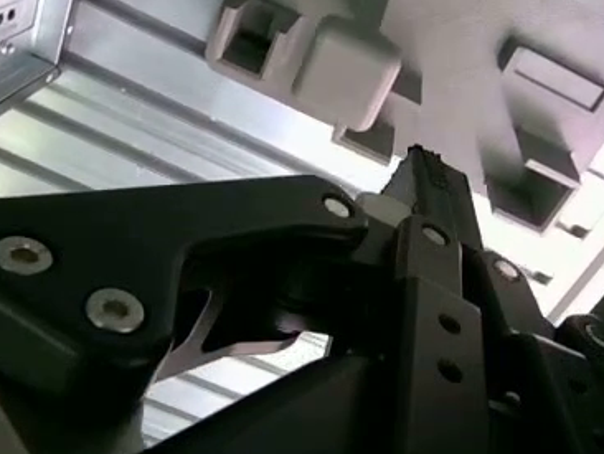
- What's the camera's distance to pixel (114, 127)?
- 40 cm
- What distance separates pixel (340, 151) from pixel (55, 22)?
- 17 cm
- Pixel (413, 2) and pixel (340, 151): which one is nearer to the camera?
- pixel (413, 2)
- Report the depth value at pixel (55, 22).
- 36 cm
